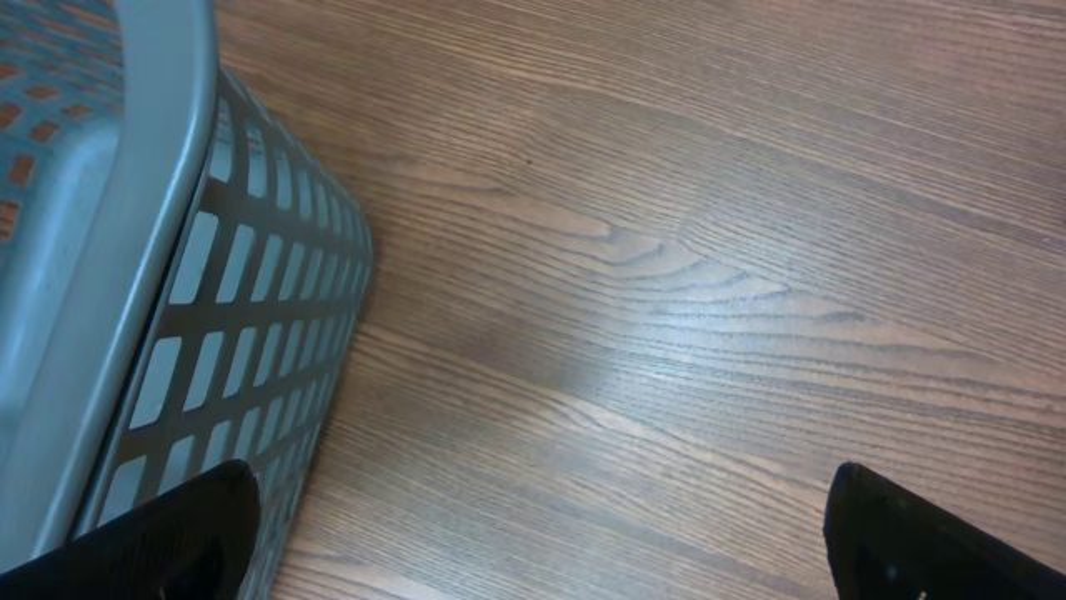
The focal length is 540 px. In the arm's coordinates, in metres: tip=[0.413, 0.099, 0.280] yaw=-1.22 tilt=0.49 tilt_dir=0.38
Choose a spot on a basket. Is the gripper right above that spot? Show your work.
Basket: at (202, 285)
Where the gripper would land: (540, 365)
Error right in the picture: about -0.103 m
Error up in the picture: about 0.040 m
Picture right, in the arm's axes = (cos(yaw), sin(yaw)) = (cos(-1.22), sin(-1.22)) = (0.344, -0.939)
Picture up, in the arm's axes = (-sin(yaw), cos(yaw)) = (0.939, 0.344)
Move = error right * picture right + error up * picture up = -0.103 * (0.344, -0.939) + 0.040 * (0.939, 0.344) = (0.002, 0.110) m
Goal = tip + move = (0.413, 0.099) + (0.002, 0.110) = (0.415, 0.209) m
Length of the move = sqrt(0.002^2 + 0.110^2) = 0.110 m
Lined up (within 0.02 m)? 0.110 >= 0.02, so no
